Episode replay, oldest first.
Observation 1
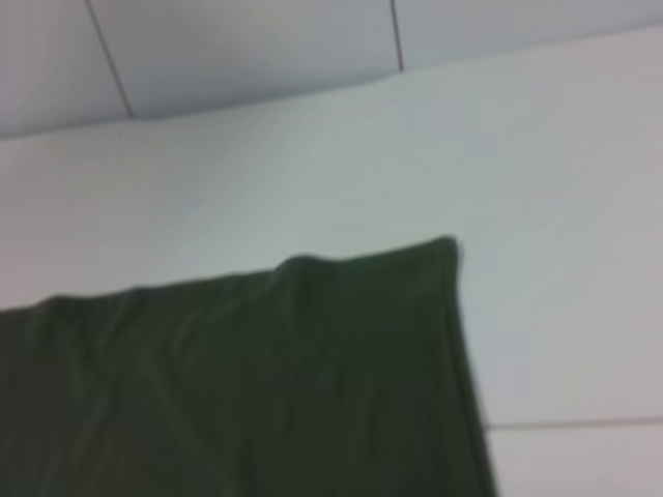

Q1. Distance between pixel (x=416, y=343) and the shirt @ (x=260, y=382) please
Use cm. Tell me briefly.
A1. roughly 9.9 cm

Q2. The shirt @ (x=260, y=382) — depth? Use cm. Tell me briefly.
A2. Around 38.5 cm.

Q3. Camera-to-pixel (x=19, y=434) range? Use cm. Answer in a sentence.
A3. It's roughly 39.4 cm from the lens.

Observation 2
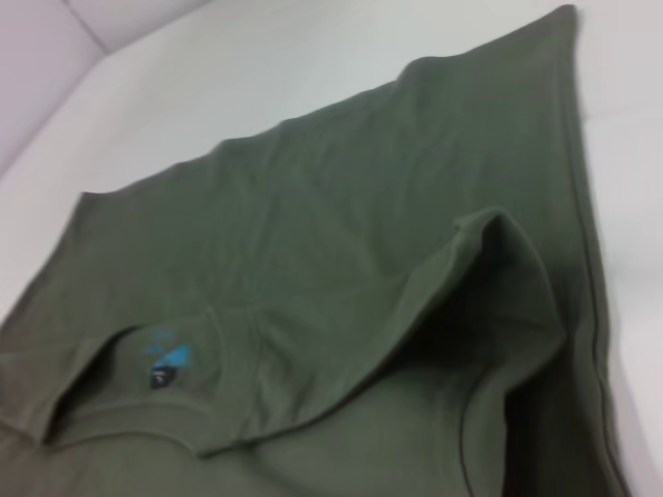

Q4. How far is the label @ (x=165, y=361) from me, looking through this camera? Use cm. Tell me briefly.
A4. 42.1 cm from the camera.

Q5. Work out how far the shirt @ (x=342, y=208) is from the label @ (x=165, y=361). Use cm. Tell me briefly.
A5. Straight line: 15.8 cm.

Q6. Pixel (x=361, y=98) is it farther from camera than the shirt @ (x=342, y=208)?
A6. Yes

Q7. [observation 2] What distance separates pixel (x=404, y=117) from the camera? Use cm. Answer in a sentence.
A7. It's about 47.7 cm away.

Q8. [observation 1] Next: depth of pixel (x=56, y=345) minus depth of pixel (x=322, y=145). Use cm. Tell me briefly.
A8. Something like -21.5 cm.

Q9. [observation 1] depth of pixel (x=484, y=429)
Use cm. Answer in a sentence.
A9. It's about 32.2 cm away.

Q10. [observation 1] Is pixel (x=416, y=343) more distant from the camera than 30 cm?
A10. Yes

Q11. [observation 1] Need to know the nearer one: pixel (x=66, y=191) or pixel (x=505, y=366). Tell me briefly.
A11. pixel (x=505, y=366)

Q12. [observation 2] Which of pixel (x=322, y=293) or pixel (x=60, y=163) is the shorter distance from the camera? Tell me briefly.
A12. Looks like pixel (x=322, y=293).

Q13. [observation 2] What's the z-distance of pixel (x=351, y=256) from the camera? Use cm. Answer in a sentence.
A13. Its depth is about 39.3 cm.

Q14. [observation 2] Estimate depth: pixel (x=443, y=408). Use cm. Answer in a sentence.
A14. It's 28.1 cm away.

